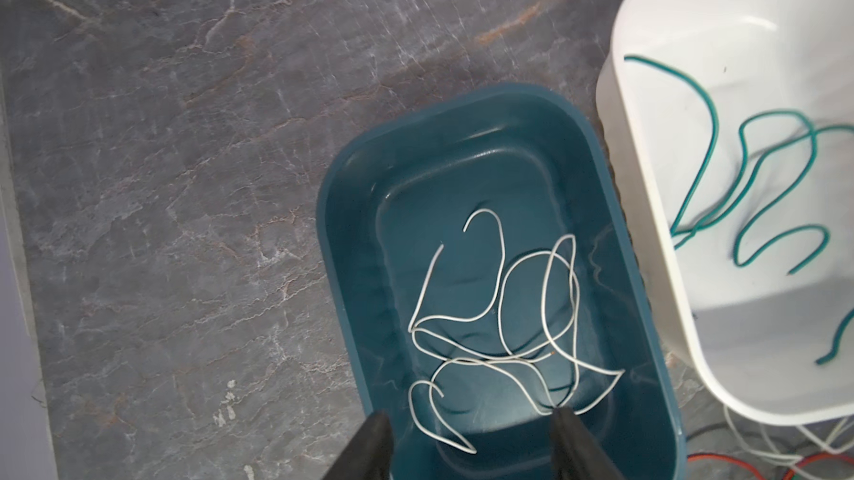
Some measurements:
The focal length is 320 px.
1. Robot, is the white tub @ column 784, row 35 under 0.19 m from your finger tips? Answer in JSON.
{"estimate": false}
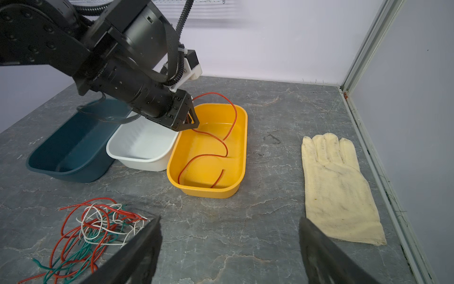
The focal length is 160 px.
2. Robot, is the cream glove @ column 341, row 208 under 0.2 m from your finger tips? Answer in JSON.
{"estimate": false}
